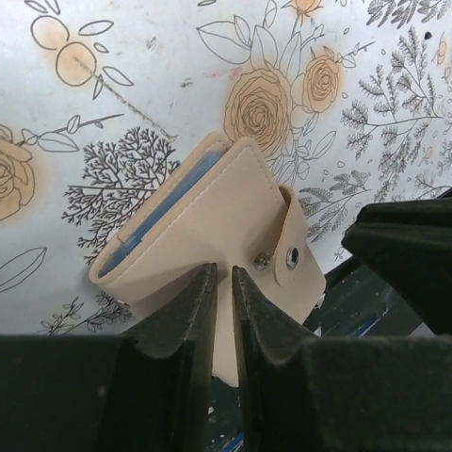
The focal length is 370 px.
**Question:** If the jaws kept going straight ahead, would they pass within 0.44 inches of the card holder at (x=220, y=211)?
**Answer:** No.

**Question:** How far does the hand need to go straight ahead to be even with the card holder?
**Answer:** 0.6 inches.

